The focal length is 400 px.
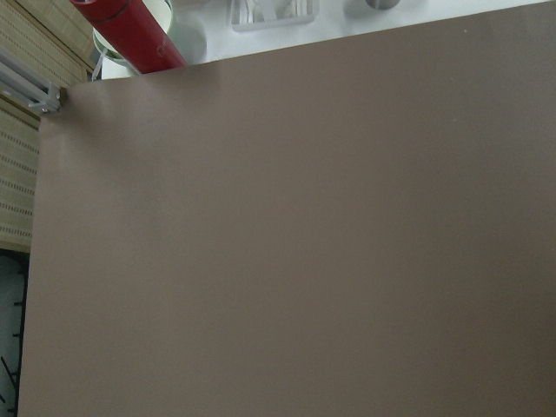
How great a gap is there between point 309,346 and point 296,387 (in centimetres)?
4.2

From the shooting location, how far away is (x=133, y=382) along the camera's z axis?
432 millimetres

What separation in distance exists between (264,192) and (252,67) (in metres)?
0.165

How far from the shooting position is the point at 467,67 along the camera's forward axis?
443mm

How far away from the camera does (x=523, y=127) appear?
415 millimetres

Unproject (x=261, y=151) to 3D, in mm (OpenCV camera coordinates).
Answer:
(-19, -69, 468)

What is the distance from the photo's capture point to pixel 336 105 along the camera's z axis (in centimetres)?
46.3

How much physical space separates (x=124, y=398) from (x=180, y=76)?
1.267 ft

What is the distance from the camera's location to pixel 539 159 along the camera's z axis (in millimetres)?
404

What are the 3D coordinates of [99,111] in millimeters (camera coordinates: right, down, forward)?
(-235, -131, 531)

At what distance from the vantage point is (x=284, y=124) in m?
0.470

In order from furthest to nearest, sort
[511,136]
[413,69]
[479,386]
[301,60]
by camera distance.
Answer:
[301,60]
[413,69]
[511,136]
[479,386]

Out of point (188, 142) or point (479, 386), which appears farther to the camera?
point (188, 142)

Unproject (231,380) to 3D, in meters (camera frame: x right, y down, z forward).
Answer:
(-0.048, 0.174, 0.412)

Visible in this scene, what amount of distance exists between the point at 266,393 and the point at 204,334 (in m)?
0.088

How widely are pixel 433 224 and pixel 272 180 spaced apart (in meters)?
0.178

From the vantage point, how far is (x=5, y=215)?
108.6cm

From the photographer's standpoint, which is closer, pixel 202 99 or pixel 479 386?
pixel 479 386

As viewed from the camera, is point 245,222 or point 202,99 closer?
point 245,222

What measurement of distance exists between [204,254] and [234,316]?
7.7 cm

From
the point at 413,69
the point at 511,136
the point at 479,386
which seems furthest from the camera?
the point at 413,69

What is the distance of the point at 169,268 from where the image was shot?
0.455 metres

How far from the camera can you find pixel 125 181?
0.494m
